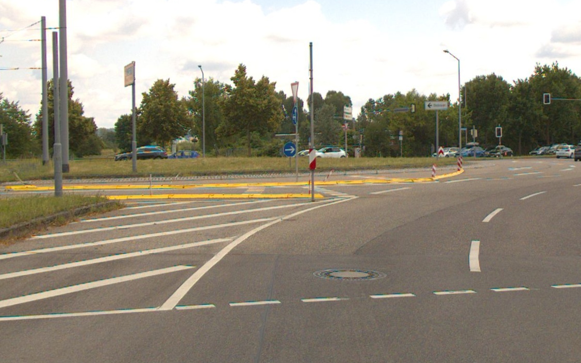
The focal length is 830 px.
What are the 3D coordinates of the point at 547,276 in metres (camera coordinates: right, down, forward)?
(2.98, 1.05, 9.49)

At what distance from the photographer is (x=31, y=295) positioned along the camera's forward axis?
8.40 meters

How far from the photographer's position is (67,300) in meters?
8.16

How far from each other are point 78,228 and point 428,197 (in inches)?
395

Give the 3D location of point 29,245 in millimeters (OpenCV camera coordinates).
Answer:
(-3660, 853, 12171)

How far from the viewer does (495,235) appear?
44.0 feet

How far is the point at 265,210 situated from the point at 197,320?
1056 cm

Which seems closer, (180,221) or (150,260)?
(150,260)

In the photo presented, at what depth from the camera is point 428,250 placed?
1157 cm

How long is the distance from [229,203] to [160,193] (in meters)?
4.41

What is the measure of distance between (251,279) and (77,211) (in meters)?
7.74

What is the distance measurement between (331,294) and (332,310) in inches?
34.1

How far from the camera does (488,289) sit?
28.0 ft

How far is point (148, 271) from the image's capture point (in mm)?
9743

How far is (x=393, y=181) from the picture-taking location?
92.1 ft

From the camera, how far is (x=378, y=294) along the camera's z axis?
8.38 m

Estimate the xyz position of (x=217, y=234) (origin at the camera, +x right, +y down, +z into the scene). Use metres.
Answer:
(-1.16, 0.81, 13.49)

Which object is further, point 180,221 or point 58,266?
point 180,221

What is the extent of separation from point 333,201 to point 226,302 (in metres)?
12.0

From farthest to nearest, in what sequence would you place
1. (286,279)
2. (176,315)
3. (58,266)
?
(58,266) → (286,279) → (176,315)

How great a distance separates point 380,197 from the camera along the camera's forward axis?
21.4m

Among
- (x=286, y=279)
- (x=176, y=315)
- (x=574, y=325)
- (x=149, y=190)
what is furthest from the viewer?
(x=149, y=190)

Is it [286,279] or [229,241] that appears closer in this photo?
[286,279]
